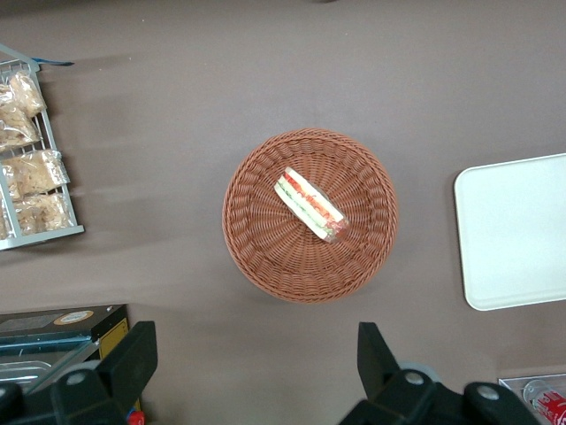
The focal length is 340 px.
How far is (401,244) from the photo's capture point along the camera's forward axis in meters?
0.63

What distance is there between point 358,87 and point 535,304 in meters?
0.52

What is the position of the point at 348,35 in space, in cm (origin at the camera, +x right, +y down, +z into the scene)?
(10.9, -31.6, 59.4)

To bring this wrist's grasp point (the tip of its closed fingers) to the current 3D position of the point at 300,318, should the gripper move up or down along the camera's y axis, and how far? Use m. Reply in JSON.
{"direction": "down", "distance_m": 0.139}

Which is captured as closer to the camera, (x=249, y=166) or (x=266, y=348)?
(x=249, y=166)

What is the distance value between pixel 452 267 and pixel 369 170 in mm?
248

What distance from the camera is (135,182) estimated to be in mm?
632

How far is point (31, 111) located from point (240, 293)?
487mm

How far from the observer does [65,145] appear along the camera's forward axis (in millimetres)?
628

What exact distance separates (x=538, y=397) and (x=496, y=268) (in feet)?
0.82

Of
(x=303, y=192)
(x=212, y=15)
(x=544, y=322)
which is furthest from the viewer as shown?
(x=544, y=322)

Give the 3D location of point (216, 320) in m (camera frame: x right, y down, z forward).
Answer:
(-0.132, 0.198, 0.655)

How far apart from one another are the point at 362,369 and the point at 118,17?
0.70m

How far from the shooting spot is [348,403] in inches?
26.15

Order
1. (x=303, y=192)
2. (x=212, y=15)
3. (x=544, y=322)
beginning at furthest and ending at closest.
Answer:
1. (x=544, y=322)
2. (x=212, y=15)
3. (x=303, y=192)

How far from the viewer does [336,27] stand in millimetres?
594

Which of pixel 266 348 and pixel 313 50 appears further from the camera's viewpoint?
pixel 266 348

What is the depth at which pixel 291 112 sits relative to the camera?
0.61 metres

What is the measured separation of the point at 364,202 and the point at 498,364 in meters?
0.41

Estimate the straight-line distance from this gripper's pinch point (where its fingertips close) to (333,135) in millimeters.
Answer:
443

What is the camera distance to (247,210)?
0.61 m

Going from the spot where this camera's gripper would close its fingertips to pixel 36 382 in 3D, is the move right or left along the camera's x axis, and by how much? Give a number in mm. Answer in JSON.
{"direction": "left", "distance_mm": 312}

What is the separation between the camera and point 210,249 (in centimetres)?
64.1

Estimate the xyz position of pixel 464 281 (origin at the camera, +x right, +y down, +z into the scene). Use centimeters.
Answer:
(33.1, 11.8, 63.0)

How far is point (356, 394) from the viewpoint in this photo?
0.66 meters

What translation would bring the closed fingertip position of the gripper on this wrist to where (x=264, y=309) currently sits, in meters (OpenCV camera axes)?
(-0.027, 0.122, 0.487)

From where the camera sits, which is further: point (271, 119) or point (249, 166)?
point (271, 119)
